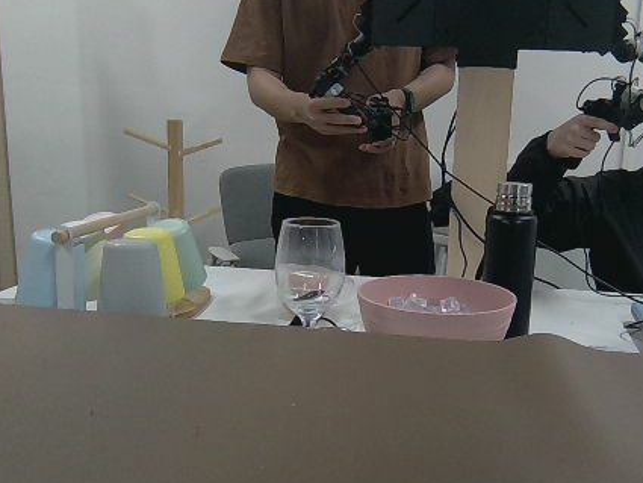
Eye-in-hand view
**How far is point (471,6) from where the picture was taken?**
About 1179 mm.

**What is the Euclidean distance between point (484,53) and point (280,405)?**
About 869 mm.

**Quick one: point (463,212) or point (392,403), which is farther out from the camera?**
Point (463,212).

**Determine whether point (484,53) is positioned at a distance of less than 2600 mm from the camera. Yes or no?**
Yes.

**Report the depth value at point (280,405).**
About 502 mm.

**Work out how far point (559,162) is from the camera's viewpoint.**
About 1406 mm.

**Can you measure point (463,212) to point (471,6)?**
About 343 mm.

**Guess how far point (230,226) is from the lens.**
About 2355 mm.

